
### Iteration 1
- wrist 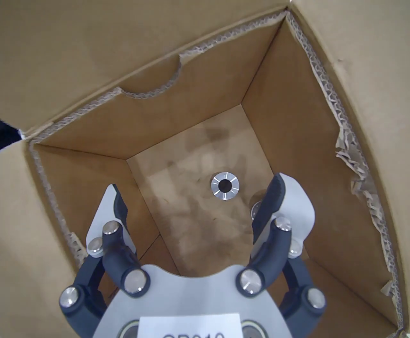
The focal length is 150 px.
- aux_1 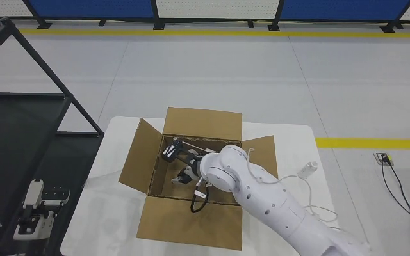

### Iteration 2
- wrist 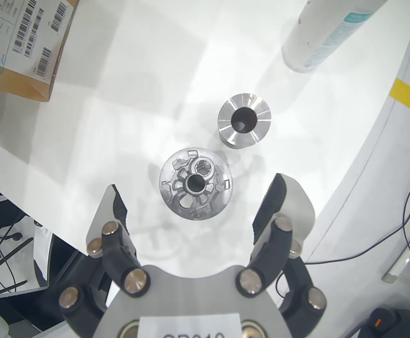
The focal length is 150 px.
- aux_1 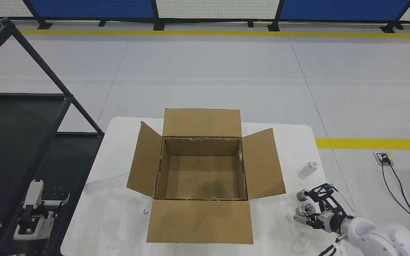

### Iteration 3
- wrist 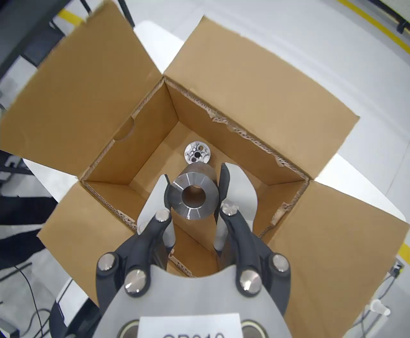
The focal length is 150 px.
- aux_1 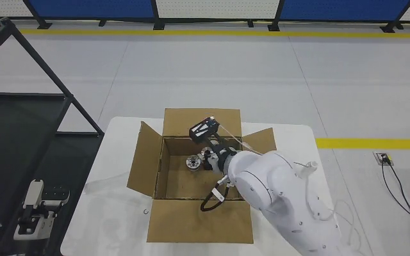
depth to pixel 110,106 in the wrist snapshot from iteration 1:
12.1 cm
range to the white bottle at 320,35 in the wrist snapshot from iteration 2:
9.1 cm
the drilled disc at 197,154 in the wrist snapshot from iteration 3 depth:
35.6 cm
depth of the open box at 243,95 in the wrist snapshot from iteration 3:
24.4 cm
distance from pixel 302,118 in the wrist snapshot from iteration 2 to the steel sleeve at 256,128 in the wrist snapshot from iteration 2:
7.2 cm
